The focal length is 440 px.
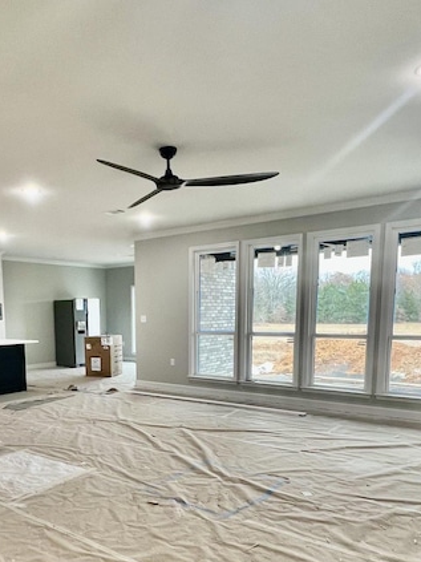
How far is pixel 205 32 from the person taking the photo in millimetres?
2466

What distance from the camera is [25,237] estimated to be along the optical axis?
7385 mm

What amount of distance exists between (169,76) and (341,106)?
4.08 feet

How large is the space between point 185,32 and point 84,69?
0.61 metres

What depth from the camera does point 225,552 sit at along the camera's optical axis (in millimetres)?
2156

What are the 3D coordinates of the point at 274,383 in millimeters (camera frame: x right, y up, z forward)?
(859, -1516, 6325)

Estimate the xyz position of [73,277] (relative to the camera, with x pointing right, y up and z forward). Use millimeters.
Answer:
(-3481, 14, 10896)

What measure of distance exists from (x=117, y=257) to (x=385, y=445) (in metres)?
7.34

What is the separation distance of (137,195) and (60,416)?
2803mm

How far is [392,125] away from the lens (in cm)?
383

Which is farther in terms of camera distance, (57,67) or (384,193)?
(384,193)

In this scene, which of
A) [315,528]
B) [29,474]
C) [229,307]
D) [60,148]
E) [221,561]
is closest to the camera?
[221,561]

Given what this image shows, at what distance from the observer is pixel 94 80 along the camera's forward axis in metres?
2.79

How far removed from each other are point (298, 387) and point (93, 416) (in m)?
2.80

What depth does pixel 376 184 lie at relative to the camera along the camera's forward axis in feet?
17.8

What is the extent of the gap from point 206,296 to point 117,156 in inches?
136

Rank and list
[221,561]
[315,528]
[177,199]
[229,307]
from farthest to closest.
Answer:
[229,307] > [177,199] > [315,528] > [221,561]

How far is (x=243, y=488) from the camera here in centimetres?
305

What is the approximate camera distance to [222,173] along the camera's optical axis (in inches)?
187

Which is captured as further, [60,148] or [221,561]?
[60,148]

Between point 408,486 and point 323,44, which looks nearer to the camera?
point 323,44

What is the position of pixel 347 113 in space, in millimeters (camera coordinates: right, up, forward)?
(872, 1059, 3555)

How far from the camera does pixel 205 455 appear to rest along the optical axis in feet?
12.4
